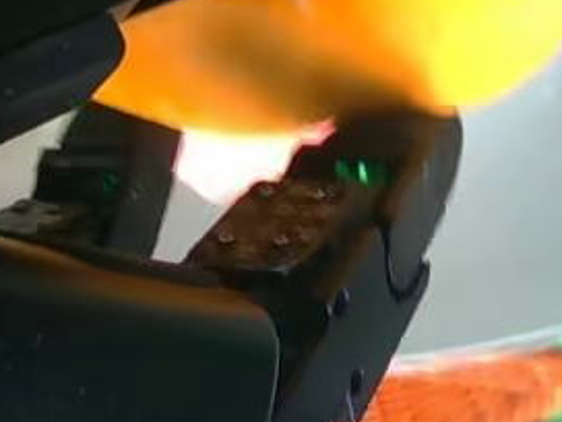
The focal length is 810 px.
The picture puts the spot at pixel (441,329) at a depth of twenty-three centimetres.
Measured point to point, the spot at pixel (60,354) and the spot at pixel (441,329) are eighteen centimetres apart.
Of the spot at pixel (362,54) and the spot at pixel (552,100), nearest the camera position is the spot at pixel (362,54).
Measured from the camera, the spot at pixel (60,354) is six centimetres away.
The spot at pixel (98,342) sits six centimetres from the camera.
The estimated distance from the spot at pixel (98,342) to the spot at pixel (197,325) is one centimetre.
